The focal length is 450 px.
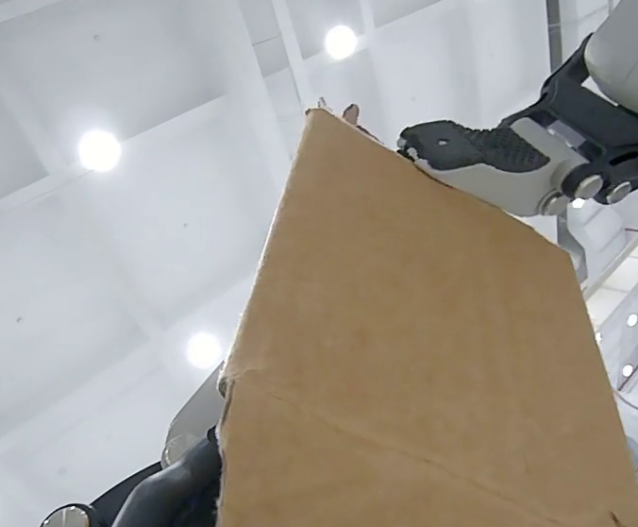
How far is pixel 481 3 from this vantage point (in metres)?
4.550

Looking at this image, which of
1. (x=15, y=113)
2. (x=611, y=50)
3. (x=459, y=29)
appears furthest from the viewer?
(x=459, y=29)

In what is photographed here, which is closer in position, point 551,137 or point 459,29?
point 551,137

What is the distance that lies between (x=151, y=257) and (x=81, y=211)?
26.59 inches

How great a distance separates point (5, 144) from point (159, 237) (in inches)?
53.21

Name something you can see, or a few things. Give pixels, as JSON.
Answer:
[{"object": "carton", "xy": [419, 524]}]

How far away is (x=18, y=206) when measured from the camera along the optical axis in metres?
3.566

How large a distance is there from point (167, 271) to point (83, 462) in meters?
2.020

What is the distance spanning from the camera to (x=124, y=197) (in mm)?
3854

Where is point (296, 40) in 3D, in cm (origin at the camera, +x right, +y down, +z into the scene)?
(-25.2, -190.5, 403.6)

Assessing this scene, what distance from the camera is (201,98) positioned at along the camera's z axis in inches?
155.23

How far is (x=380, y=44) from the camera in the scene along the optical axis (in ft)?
13.986

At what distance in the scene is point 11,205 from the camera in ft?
11.633

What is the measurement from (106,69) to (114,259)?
60.98 inches

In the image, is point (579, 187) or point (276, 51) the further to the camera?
point (276, 51)

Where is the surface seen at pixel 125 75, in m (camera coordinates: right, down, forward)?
(-1.616, -1.511, 3.698)

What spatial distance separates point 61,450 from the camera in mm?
3999

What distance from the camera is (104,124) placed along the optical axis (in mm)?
3703
